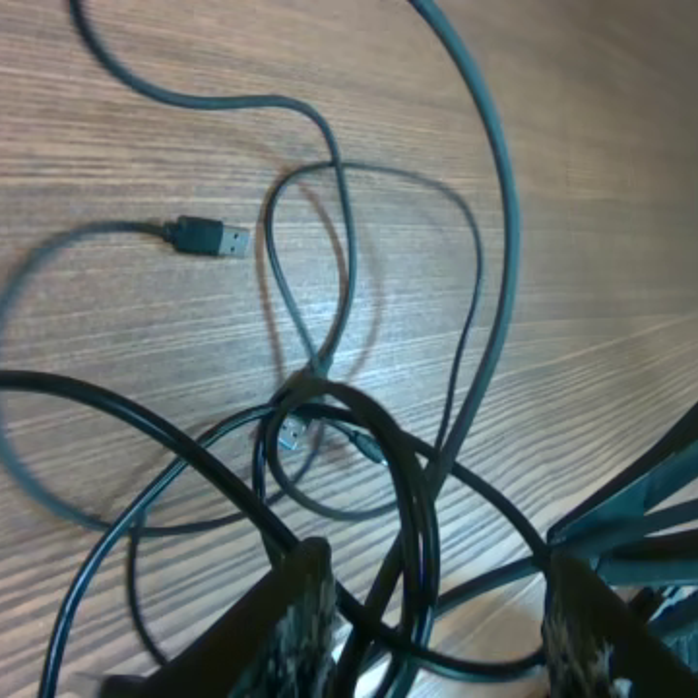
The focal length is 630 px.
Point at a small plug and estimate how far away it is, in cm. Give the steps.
Location: (198, 235)
Opposite edges: (166, 232), (247, 242)
Size in the image = sqrt((247 - 166)^2 + (242 - 232)^2) = 82 px
True size ≈ 3.5 cm
Distance from the camera = focal length * true size / size in the image = 630 * 3.5 / 82 = 26.9 cm
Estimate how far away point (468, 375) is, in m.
0.390
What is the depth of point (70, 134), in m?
0.226
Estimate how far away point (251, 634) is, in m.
0.064
